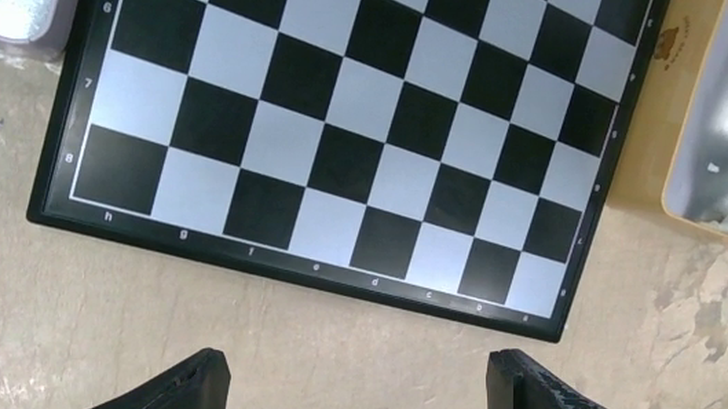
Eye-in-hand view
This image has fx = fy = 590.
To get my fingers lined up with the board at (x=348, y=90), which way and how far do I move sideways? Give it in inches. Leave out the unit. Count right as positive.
-0.6
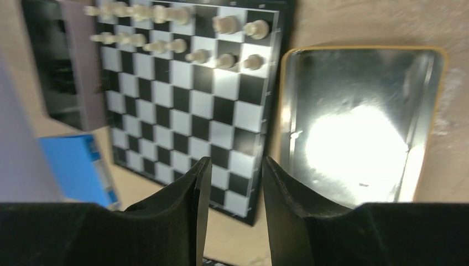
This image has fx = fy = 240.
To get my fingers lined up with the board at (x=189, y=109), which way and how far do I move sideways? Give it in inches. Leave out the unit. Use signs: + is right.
-2.4
